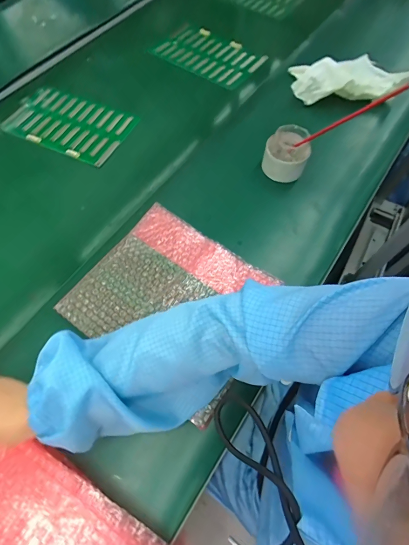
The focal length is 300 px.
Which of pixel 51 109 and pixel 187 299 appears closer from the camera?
pixel 187 299

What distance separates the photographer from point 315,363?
0.248 meters

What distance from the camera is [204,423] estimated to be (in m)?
0.394

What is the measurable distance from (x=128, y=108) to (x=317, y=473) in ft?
4.004

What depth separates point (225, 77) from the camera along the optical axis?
0.765 m

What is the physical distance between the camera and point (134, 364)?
0.985ft

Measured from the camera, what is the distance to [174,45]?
33.74 inches

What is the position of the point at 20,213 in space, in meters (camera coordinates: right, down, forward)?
(-0.371, -0.120, 0.604)

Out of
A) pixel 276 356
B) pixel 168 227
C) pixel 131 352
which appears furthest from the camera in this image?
pixel 168 227

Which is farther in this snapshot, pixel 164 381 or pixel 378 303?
pixel 164 381

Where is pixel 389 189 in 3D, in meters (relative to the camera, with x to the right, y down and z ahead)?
(0.632, -0.284, 1.024)

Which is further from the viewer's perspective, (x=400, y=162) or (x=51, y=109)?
(x=400, y=162)

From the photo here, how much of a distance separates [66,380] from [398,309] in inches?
11.54

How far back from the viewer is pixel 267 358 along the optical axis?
0.859 feet

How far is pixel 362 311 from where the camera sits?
23.1 cm

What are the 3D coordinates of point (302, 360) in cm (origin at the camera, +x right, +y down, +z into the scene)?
(8.3, 7.4, 25.3)

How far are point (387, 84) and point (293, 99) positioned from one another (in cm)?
25.3

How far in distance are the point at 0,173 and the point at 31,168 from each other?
63 millimetres

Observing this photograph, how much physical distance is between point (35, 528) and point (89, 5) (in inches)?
68.17

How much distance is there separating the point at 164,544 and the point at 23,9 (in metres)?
1.313

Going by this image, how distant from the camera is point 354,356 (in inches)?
8.89

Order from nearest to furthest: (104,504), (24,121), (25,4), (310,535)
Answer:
1. (310,535)
2. (104,504)
3. (24,121)
4. (25,4)

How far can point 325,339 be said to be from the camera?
241 millimetres
